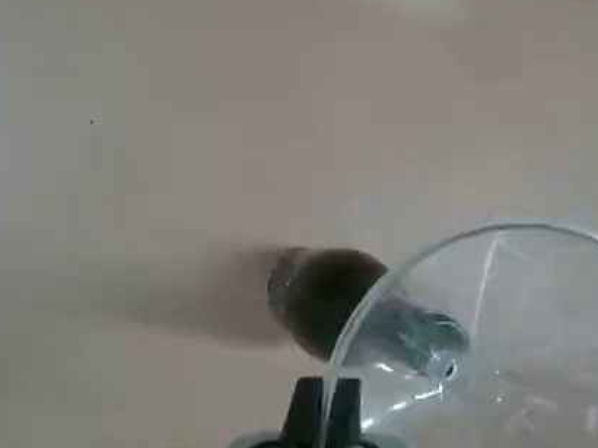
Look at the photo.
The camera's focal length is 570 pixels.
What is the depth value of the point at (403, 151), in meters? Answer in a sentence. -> The point at (403, 151) has a depth from the camera of 0.558 m.
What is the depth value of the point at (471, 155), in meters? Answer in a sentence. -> The point at (471, 155) has a depth from the camera of 0.571 m.
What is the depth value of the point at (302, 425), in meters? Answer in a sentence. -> The point at (302, 425) has a depth from the camera of 0.125 m.
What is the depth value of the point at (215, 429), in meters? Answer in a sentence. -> The point at (215, 429) has a depth from the camera of 0.516 m.
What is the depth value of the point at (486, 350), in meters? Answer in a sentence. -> The point at (486, 350) has a depth from the camera of 0.176 m.
